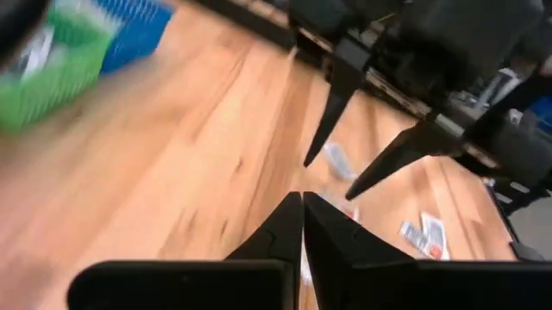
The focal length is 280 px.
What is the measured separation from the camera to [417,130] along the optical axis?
18.4cm

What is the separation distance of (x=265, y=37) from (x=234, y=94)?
0.211 m

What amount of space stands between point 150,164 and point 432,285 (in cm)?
25.2

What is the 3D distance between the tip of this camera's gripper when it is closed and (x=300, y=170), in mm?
217

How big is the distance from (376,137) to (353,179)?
5.21 inches

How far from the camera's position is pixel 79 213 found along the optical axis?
199mm

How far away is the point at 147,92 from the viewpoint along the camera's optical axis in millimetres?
308

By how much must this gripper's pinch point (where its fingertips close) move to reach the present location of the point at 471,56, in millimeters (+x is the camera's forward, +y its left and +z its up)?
(18, -79, 66)

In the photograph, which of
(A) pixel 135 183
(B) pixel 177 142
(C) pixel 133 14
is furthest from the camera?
(C) pixel 133 14

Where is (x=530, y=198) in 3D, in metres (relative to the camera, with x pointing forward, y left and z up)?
(0.623, -0.568, -0.092)

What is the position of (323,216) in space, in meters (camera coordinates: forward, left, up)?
(0.082, -0.013, -0.017)

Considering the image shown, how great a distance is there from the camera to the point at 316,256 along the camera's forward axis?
0.277 feet

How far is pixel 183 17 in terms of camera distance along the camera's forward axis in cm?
45.5

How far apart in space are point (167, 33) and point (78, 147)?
245mm

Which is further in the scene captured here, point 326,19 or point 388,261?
point 326,19

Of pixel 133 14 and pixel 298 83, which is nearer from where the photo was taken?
pixel 133 14

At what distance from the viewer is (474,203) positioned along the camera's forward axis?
1.455ft

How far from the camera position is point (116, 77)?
0.303m

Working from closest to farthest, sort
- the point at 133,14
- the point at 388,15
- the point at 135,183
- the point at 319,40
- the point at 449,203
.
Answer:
the point at 388,15
the point at 319,40
the point at 135,183
the point at 133,14
the point at 449,203

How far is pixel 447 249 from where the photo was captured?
1.113 feet

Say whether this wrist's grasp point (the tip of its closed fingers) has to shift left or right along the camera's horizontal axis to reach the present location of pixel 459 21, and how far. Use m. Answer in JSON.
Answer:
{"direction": "right", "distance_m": 0.073}

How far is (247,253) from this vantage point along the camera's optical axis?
61 millimetres

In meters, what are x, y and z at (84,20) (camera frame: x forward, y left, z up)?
(0.248, 0.174, 0.123)

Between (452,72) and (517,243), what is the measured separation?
39.2 cm

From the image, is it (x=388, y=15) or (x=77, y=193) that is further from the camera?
(x=77, y=193)

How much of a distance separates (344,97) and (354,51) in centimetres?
3.0

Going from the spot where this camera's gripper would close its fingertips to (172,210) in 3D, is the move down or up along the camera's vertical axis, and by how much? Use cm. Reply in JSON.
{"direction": "down", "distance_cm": 2.5}
